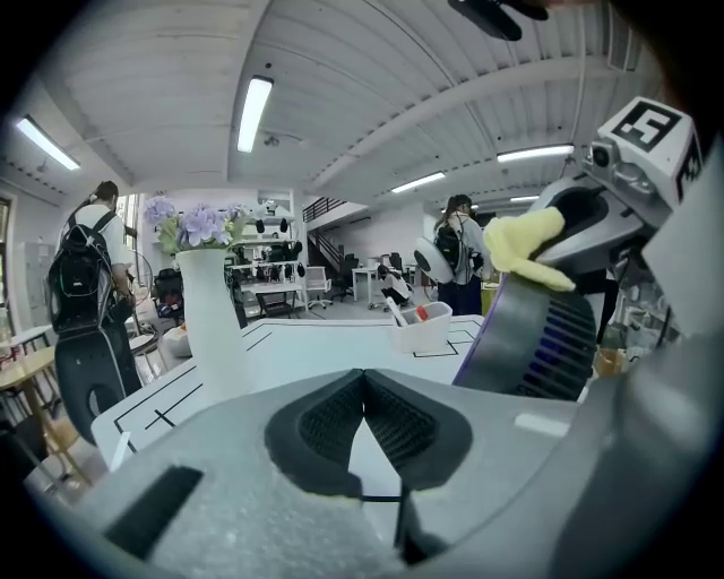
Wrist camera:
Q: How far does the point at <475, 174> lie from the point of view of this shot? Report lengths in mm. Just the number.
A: 3088
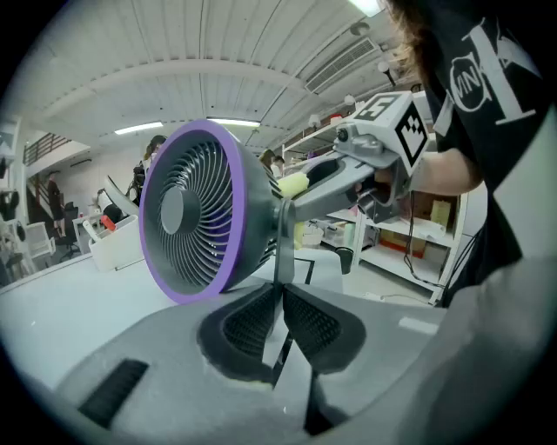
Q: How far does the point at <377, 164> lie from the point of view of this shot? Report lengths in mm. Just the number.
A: 104
